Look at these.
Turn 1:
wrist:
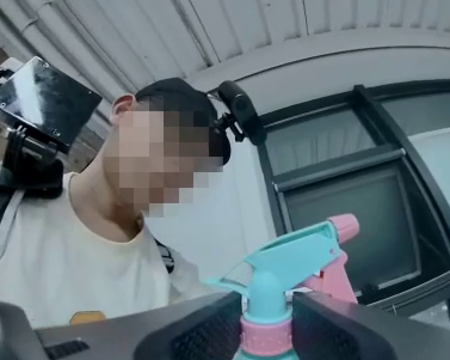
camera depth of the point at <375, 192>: 90.3 centimetres
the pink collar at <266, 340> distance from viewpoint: 7.0 centimetres
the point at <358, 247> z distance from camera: 85.2 centimetres
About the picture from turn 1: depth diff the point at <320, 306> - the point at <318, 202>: -97.5 centimetres
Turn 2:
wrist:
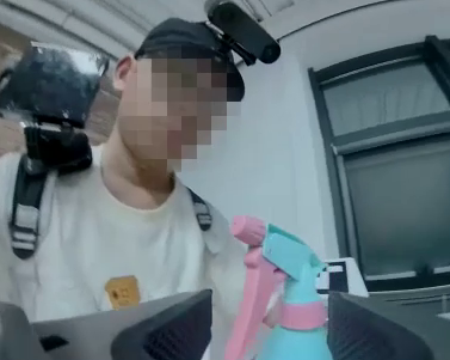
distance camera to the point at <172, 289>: 24.3 centimetres
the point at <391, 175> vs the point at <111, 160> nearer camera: the point at <111, 160>
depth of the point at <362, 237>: 82.0 centimetres
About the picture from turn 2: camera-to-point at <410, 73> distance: 79.4 centimetres
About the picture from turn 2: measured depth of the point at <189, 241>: 29.6 centimetres
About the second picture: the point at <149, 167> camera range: 27.9 centimetres
